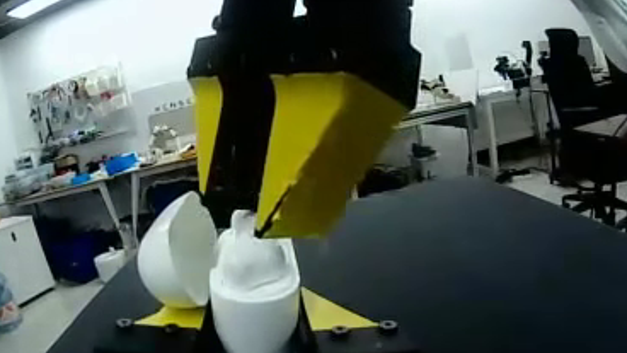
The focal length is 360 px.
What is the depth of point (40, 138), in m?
3.23
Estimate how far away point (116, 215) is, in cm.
274.2
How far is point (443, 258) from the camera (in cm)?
37.5
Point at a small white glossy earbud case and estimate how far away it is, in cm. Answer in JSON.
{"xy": [254, 307], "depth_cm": 8.1}
